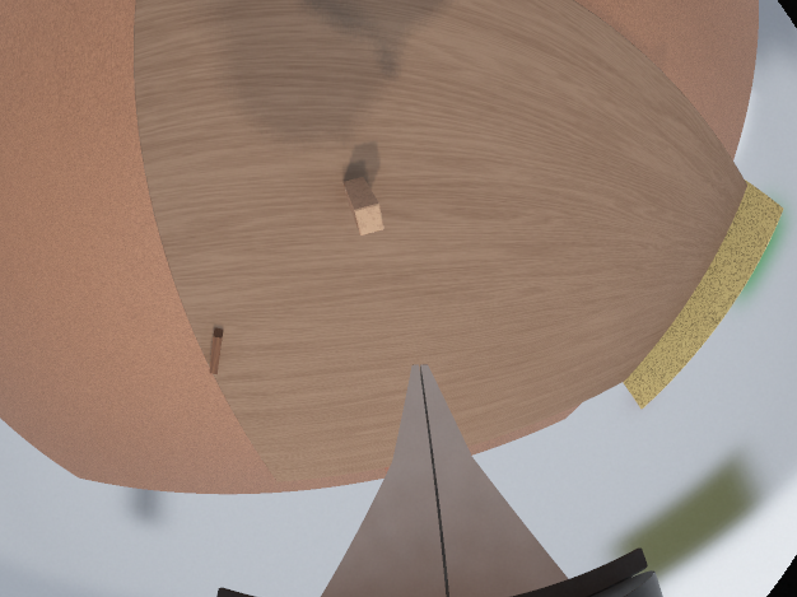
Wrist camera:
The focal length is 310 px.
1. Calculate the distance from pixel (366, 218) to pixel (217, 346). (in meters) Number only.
0.202
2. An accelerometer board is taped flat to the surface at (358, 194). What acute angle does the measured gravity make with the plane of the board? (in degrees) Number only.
0
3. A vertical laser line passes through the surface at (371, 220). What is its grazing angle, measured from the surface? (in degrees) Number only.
90
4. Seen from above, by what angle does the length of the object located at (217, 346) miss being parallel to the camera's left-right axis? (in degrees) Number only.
61
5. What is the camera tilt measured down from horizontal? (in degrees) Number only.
45
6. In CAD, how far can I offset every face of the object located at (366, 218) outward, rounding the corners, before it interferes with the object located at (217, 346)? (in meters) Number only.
0.172
